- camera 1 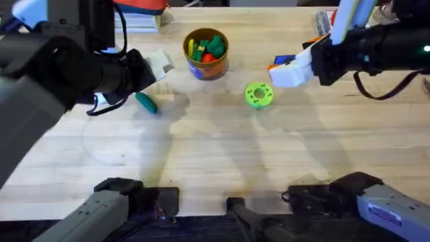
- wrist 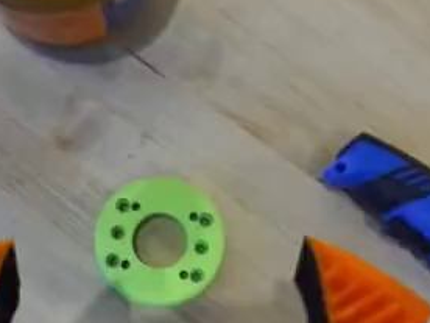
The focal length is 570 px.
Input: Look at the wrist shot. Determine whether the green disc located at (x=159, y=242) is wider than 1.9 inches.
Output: yes
